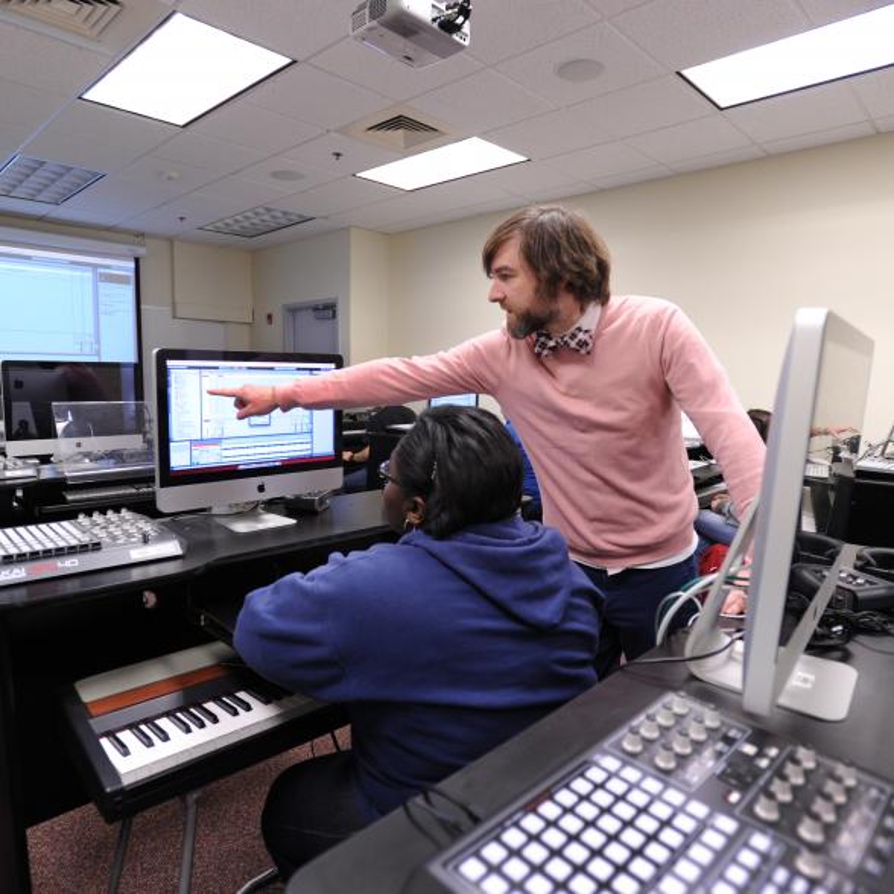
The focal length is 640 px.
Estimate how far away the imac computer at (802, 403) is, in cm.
60.0
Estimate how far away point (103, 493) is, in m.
2.50
